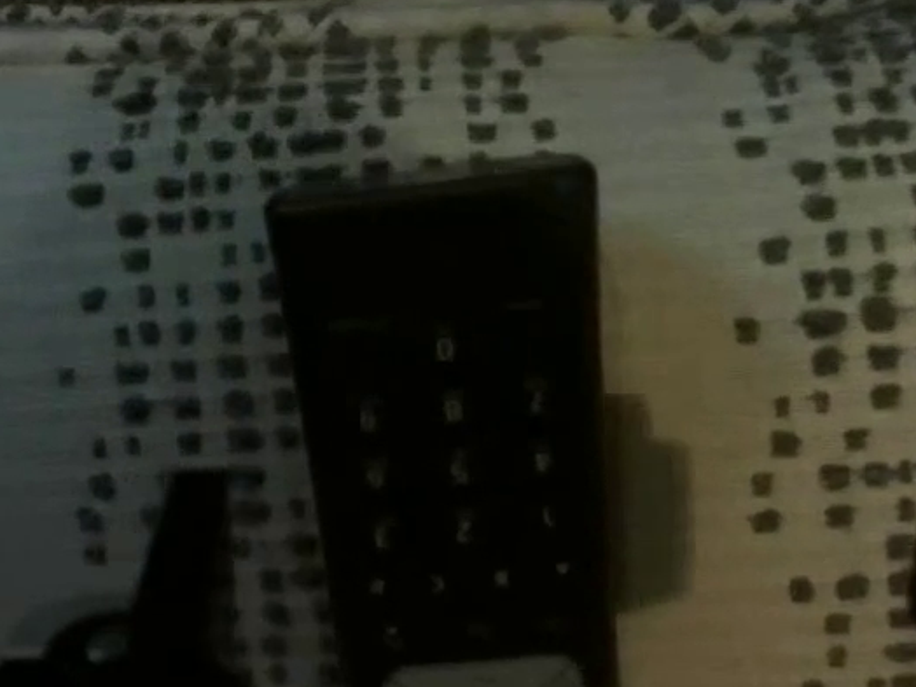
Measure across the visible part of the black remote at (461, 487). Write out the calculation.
Real size ≈ 4.3 cm
Endpoints: (319, 506), (602, 470)
Size in the image = √((602 - 319)² + (506 - 470)²) = 285 px
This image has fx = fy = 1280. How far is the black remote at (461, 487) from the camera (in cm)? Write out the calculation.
Distance = focal length · real size / size in the image = 1280 · 4.3 / 285 = 19.3 cm
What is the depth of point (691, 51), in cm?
23.6
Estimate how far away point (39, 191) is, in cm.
23.8
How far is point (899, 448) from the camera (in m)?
0.209
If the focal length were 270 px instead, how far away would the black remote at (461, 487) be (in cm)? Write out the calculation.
Distance = focal length · real size / size in the image = 270 · 4.3 / 285 = 4.1 cm
